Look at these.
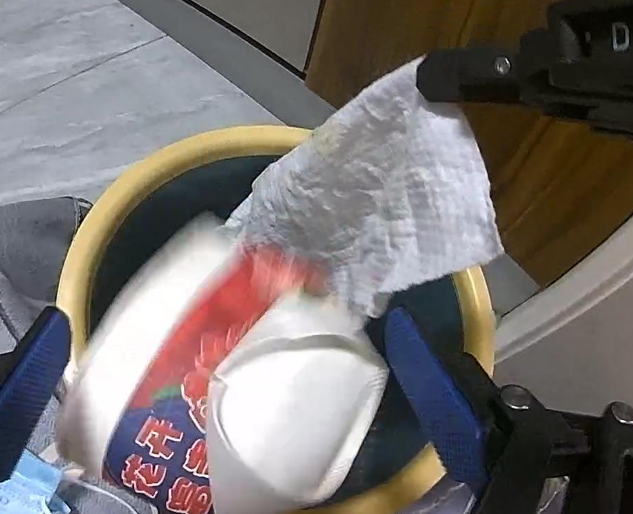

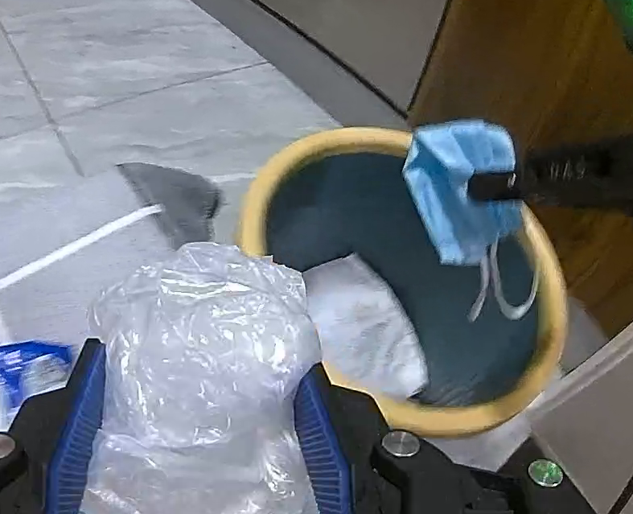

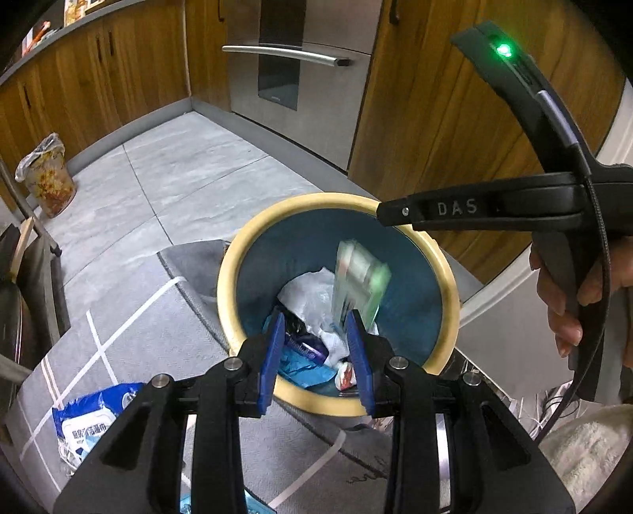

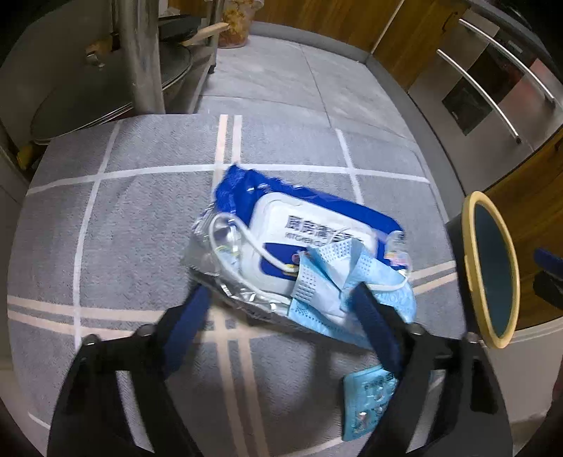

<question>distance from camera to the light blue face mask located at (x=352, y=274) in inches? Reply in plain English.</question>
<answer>I'd say 4.6 in.</answer>
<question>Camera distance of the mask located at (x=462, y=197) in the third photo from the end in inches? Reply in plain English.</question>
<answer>Roughly 11.2 in.</answer>
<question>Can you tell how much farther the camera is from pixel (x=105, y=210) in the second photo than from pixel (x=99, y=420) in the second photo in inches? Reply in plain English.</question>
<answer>That's about 9.2 in.</answer>
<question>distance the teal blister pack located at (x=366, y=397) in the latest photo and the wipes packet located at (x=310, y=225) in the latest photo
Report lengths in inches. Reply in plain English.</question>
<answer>That's roughly 5.6 in.</answer>
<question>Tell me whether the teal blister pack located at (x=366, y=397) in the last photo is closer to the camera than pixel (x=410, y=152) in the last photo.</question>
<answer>Yes</answer>
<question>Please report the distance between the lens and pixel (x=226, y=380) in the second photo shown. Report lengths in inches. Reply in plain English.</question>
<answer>Roughly 4.1 in.</answer>
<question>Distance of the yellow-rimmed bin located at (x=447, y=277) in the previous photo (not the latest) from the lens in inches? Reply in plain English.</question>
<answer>Around 9.9 in.</answer>
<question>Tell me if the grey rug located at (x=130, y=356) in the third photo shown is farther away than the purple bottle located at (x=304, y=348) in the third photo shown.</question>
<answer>No</answer>
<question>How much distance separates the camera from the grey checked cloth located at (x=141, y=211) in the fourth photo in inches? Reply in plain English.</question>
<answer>5.6 in or so.</answer>
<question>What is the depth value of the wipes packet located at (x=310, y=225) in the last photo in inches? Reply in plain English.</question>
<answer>Around 5.4 in.</answer>
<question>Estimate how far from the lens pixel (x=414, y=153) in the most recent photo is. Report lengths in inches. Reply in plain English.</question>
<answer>Depth: 10.2 in.</answer>
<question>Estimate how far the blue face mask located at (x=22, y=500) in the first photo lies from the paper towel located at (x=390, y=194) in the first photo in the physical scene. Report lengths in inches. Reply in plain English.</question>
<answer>8.8 in or so.</answer>
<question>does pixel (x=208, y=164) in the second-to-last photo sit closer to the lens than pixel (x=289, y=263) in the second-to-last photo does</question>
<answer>No</answer>
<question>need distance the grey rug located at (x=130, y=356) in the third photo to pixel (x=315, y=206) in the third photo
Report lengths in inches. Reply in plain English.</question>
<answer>roughly 11.3 in</answer>
